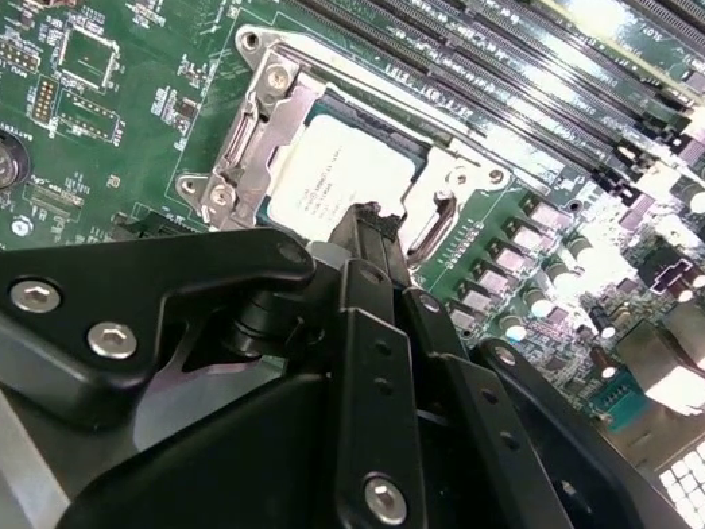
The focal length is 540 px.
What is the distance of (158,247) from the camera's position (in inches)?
3.62

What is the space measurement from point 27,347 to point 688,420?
23.3 centimetres

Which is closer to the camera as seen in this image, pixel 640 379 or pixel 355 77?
pixel 355 77

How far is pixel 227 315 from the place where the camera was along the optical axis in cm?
10.7

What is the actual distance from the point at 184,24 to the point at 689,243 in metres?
0.194

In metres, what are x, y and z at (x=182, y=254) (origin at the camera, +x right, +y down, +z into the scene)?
(-0.030, -0.002, 0.094)

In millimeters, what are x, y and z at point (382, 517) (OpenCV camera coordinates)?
(3, 29, 61)

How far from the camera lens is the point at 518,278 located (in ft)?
0.692

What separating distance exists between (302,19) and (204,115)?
0.045 meters

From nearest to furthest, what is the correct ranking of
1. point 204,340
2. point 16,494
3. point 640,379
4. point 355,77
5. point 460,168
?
point 16,494 → point 204,340 → point 355,77 → point 460,168 → point 640,379

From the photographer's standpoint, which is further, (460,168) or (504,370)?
(460,168)

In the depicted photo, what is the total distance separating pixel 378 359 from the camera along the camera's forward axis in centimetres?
8.9

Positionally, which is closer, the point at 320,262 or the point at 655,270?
the point at 320,262

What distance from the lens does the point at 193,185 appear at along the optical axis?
0.192 metres

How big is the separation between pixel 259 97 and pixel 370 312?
0.318 ft

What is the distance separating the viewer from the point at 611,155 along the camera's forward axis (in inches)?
7.17

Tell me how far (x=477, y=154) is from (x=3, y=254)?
0.148 meters

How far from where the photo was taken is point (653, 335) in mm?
214

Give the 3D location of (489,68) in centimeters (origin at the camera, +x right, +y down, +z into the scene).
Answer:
(4.3, -6.1, 16.9)

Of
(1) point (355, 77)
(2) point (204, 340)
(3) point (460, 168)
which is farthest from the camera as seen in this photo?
(3) point (460, 168)

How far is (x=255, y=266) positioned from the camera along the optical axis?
0.102 metres

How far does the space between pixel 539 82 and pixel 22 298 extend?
158 millimetres

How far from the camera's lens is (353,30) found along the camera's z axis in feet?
0.534
